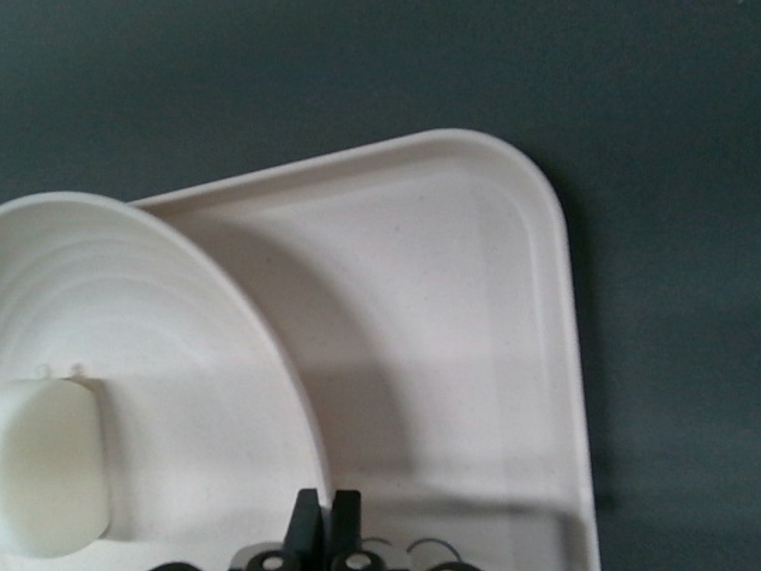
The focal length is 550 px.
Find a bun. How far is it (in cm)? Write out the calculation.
Location: (26, 470)
Edge pixels: (12, 381), (32, 557)
Span in pixels = sqrt((32 - 12)^2 + (557 - 381)^2) = 177 px
Physical span ≈ 6.1 cm
Depth = focal length * physical span / span in pixels = 550 * 6.1 / 177 = 19.0 cm
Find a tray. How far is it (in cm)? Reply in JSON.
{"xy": [462, 308], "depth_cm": 16.1}
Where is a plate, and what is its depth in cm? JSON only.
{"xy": [179, 350], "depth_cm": 19.7}
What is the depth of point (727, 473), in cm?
14.2
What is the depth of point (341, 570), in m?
0.12
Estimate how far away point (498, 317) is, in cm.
15.7
